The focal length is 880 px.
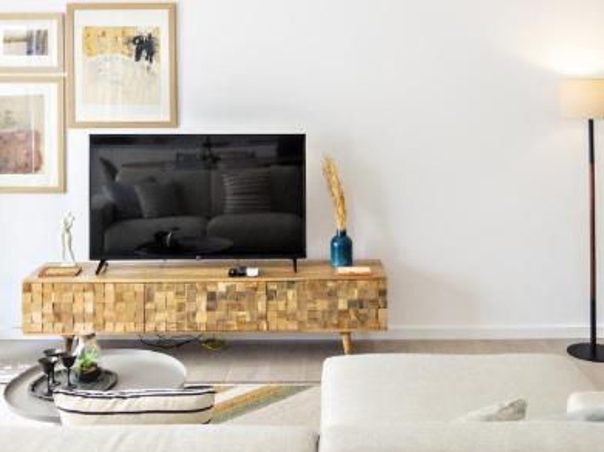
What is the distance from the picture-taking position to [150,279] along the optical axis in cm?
503

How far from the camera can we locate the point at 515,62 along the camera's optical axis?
517 cm

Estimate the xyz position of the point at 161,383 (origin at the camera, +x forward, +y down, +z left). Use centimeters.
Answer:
(387, 65, 57)

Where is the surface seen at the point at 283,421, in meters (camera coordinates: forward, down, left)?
(3.80, 0.81, 0.06)

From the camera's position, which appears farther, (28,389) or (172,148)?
(172,148)

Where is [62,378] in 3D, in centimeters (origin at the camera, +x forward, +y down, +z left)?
(375, 60, 94)

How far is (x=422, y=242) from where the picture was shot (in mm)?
5333

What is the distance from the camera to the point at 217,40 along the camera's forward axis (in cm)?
531

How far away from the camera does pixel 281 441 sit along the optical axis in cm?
188

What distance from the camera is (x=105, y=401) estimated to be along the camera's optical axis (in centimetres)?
246

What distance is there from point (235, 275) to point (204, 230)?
36 cm

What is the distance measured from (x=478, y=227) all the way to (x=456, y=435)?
11.8ft

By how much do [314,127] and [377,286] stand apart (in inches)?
42.0

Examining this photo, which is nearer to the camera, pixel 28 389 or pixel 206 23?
pixel 28 389

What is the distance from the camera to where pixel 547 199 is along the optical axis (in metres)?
5.24

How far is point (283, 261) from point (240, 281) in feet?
1.44

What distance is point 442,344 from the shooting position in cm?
527

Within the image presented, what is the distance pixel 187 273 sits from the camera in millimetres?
5127

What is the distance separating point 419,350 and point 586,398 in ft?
9.08

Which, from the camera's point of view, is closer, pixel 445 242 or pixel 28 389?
pixel 28 389

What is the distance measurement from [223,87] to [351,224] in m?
1.13
